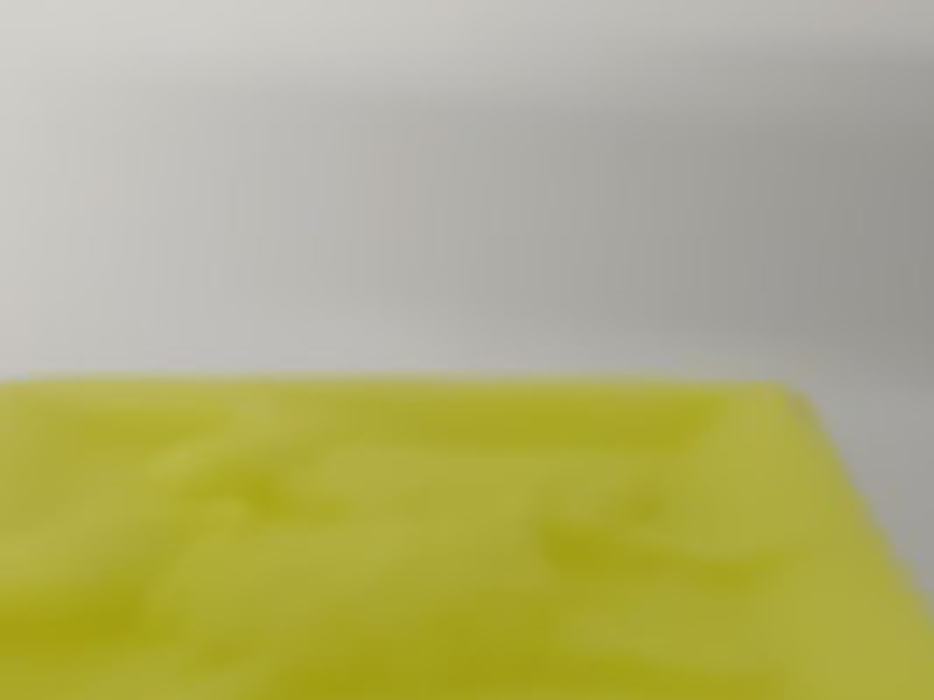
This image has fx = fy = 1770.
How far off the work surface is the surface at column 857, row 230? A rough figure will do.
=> 0 mm
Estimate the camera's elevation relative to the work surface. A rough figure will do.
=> 308 mm
